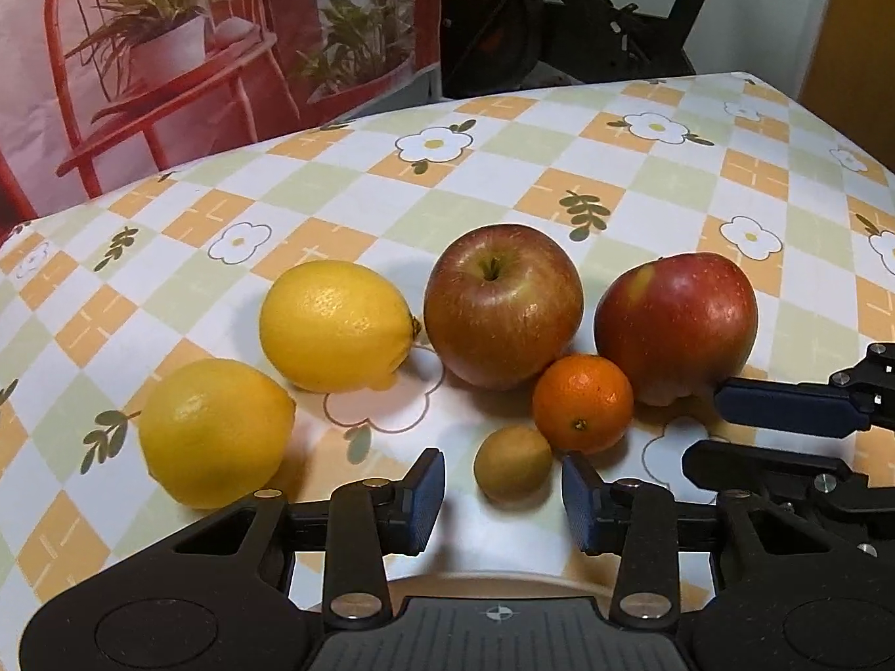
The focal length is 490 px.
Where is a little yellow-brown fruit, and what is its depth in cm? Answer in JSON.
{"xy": [511, 464], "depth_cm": 16.6}
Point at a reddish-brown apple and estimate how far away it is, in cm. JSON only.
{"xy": [503, 304], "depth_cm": 17.0}
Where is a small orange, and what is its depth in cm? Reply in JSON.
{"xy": [582, 402], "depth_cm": 16.9}
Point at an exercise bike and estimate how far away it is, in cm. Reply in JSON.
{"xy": [576, 20], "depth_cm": 99.3}
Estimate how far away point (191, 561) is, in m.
0.06
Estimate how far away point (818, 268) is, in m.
0.26
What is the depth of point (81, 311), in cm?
23.8
